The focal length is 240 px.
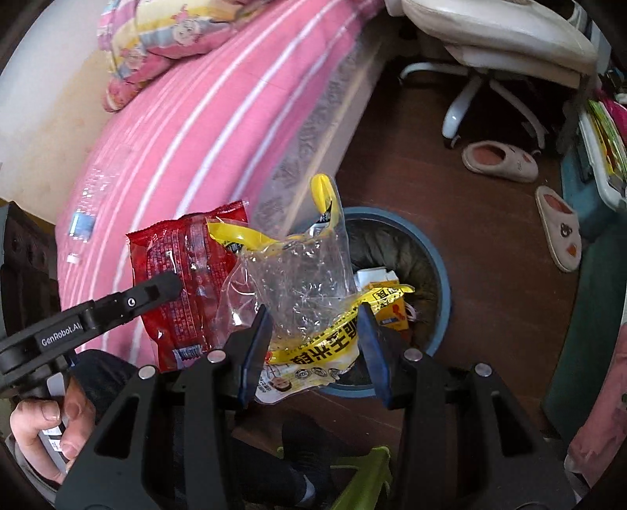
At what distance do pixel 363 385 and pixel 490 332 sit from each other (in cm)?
39.9

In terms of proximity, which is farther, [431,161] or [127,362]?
[431,161]

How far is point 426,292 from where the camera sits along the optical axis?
37.1 centimetres

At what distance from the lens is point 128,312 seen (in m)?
0.111

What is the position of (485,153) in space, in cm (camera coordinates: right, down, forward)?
(50.6, -29.4, 54.4)

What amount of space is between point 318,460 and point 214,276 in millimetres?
543

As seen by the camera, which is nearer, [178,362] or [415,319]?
[178,362]

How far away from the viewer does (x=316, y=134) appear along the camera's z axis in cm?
45.1

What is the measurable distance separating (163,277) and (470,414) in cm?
17.2

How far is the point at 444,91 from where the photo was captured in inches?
26.64

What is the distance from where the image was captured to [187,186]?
0.295 meters

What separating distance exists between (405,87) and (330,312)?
99.3cm

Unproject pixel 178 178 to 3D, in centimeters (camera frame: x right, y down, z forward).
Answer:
(-19.3, -10.4, 29.1)

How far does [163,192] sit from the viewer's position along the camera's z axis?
0.286 meters

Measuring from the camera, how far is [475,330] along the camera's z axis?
474 millimetres

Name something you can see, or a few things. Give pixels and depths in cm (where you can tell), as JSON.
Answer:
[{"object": "bin", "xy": [437, 267], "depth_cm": 28.3}, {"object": "clear-and-yellow bag", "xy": [301, 283]}]

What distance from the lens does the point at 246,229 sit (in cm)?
13.9
